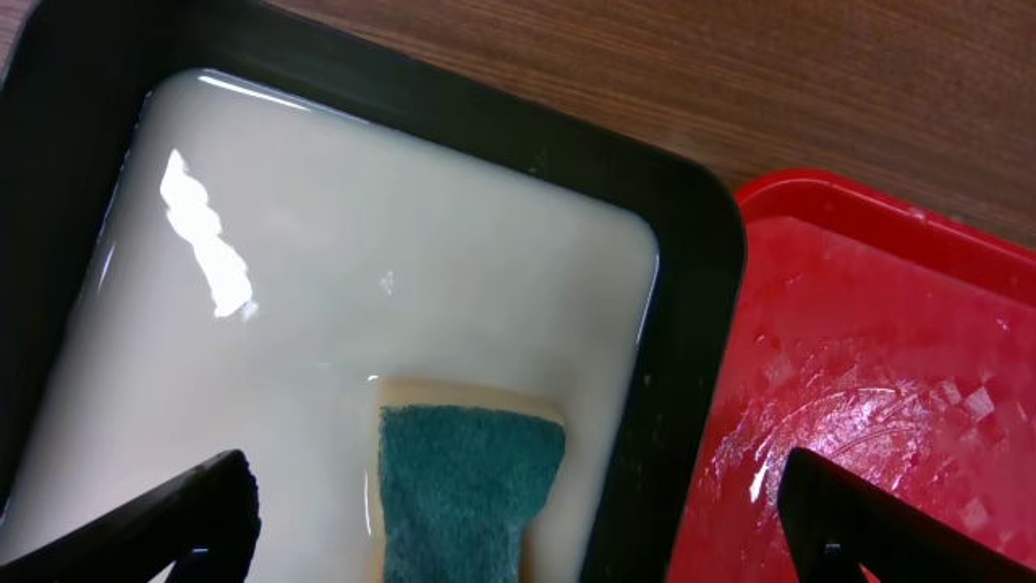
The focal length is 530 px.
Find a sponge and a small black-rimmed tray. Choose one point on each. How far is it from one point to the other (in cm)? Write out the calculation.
Sponge: at (470, 438), depth ≈ 14.3 cm
Small black-rimmed tray: at (99, 49), depth ≈ 13.3 cm
Offset in the image plane ≈ 13.8 cm
Depth offset = 14.3 - 13.3 = 1.0 cm
Total distance = sqrt(offset in the image plane^2 + depth offset^2) = sqrt(13.8^2 + 1.0^2) = 13.8 cm
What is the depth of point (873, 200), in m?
0.188
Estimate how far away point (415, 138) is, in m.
0.170
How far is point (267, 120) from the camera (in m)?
0.162
